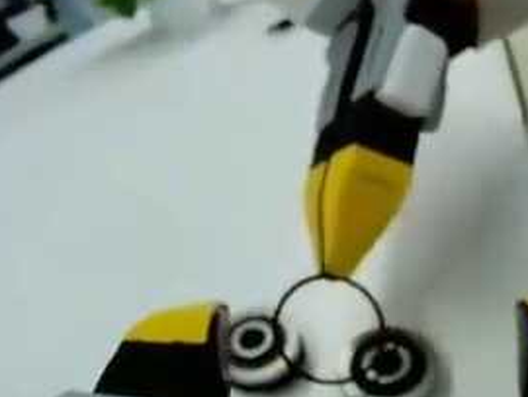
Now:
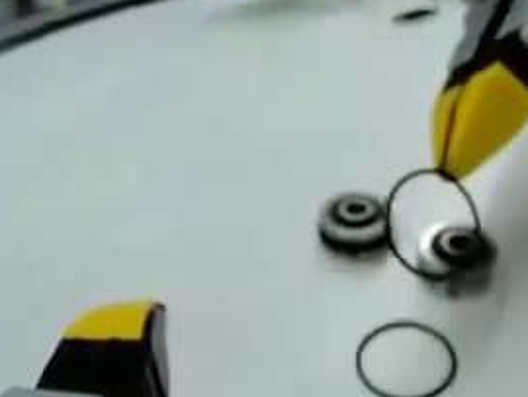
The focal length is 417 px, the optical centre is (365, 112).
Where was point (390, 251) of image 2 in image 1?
[305, 380]
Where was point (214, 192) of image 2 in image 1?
[102, 326]
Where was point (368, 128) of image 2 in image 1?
[254, 193]
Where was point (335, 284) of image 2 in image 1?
out of view
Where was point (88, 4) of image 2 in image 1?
out of view
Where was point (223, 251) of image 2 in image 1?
out of view
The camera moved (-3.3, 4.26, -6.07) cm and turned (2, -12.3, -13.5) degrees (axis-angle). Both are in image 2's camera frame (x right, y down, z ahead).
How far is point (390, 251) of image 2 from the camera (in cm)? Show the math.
Match in image 1: (305, 380)
Lens distortion: too large to triangulate
Depth by eye ≈ 22.3 cm
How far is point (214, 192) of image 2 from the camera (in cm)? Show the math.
Match in image 1: (102, 326)
Lens distortion: too large to triangulate
Depth by eye ≈ 27.3 cm
